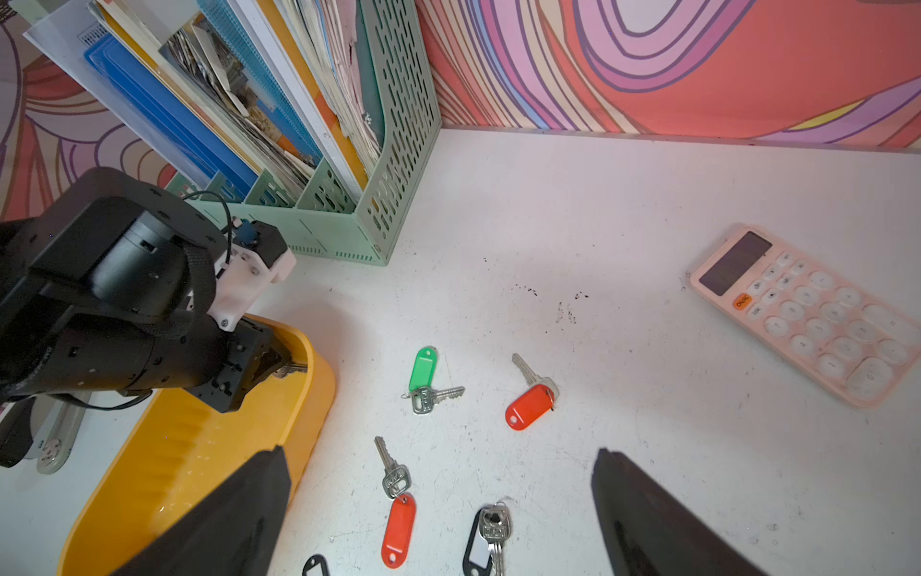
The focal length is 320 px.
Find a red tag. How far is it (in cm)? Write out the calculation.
Location: (535, 401)
Endpoints: (508, 423), (551, 390)
Apparent size = sqrt((551 - 508)^2 + (423 - 390)^2) = 54 px
Real size: about 4.8 cm
Distance from the camera = focal length * real size / apparent size = 320 * 4.8 / 54 = 28.4 cm
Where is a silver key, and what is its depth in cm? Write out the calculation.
Location: (423, 397)
Endpoints: (412, 402), (463, 391)
Apparent size = sqrt((463 - 412)^2 + (402 - 391)^2) = 52 px
Real size: about 5.2 cm
Distance from the camera = focal length * real size / apparent size = 320 * 5.2 / 52 = 32.0 cm
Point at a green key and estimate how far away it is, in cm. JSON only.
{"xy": [423, 368], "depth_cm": 33.4}
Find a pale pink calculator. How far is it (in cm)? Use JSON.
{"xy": [756, 289], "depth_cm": 28.4}
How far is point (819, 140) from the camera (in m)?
0.367
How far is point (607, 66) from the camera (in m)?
0.394
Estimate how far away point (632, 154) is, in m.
0.405
